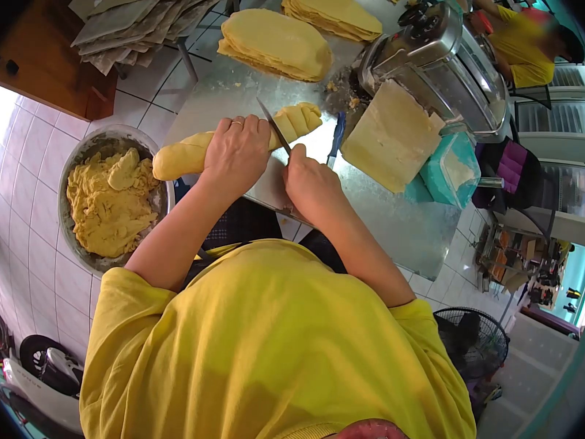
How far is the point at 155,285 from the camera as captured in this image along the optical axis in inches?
9.06

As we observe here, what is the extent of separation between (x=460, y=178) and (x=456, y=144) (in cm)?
8.6

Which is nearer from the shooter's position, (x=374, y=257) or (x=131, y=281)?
(x=131, y=281)

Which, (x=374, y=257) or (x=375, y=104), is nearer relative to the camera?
(x=374, y=257)

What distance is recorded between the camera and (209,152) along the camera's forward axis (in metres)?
0.272

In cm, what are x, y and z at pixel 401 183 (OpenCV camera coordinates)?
(22.3, -7.5, 41.8)

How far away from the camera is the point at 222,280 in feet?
0.654

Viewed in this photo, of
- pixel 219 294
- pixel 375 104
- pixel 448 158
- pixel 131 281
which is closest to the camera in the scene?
pixel 219 294

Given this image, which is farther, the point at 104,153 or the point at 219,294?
the point at 104,153

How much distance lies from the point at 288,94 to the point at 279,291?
1.034 feet

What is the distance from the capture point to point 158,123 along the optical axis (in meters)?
0.817

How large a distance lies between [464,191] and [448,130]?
0.156 metres

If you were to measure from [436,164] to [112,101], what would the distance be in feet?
4.127

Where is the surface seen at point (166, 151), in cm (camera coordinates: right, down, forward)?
(-17.4, -9.3, 26.6)

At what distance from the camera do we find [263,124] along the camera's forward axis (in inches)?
11.36

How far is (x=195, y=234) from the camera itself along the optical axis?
0.267 meters

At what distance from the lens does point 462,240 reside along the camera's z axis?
147.3 cm

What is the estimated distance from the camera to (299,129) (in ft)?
1.087

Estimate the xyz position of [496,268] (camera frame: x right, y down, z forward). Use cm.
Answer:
(198.9, 47.6, 146.5)

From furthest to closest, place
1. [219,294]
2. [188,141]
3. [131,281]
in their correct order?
[188,141] → [131,281] → [219,294]

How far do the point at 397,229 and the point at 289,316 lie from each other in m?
0.354

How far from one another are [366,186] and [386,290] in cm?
20.5

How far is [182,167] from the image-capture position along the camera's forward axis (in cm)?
28.2
